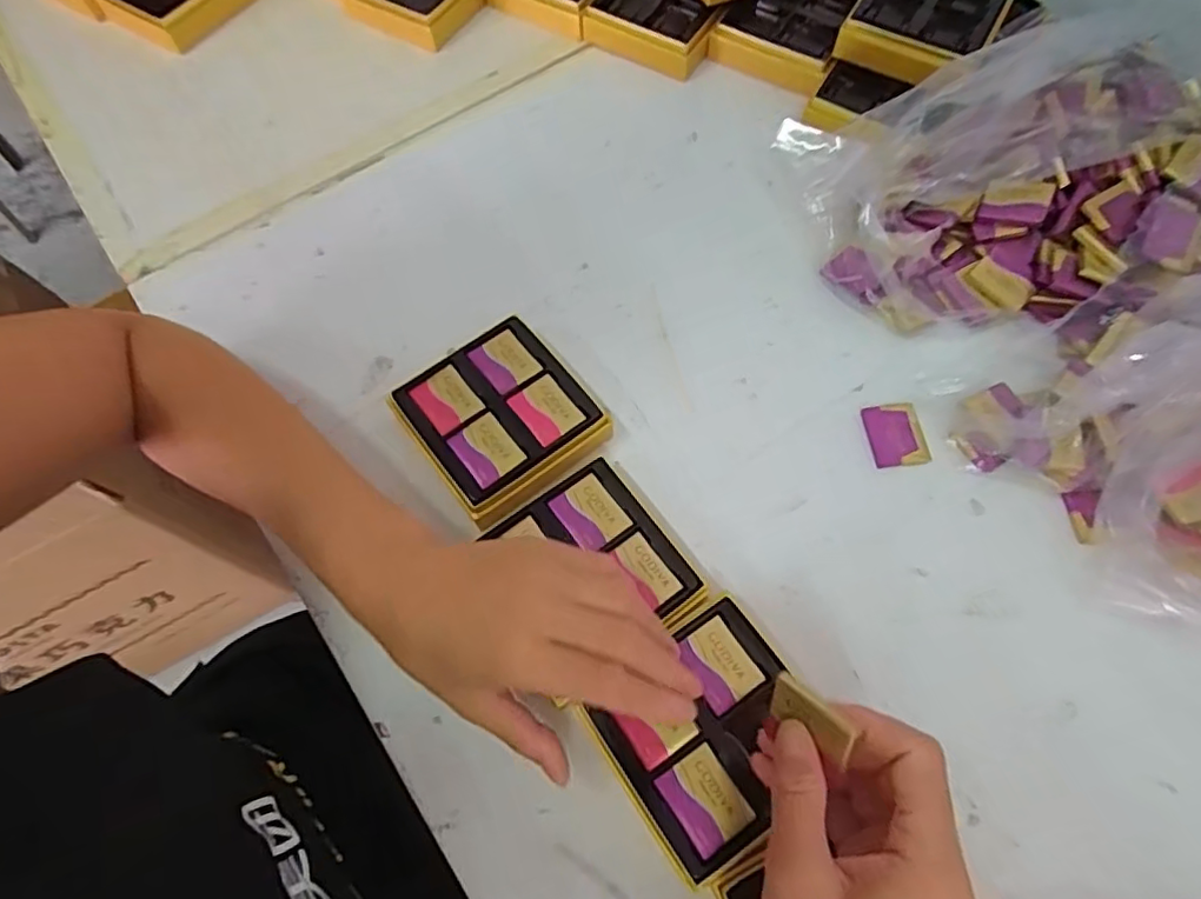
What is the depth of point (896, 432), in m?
0.394
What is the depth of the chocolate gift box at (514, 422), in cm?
39.7
